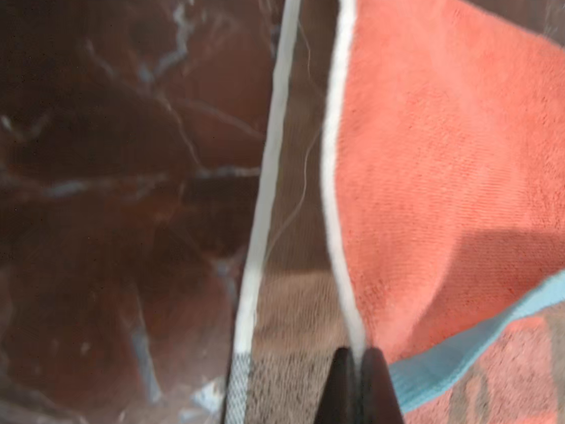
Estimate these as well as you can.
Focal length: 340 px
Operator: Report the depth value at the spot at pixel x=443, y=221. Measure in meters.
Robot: 0.135 meters
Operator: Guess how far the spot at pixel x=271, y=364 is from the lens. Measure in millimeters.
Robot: 142 millimeters
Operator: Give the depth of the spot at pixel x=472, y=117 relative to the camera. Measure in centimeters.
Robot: 14.1 centimeters
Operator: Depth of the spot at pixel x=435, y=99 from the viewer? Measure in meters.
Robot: 0.133 meters
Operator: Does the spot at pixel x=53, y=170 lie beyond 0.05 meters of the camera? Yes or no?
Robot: yes
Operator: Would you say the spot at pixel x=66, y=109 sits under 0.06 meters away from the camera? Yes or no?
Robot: no
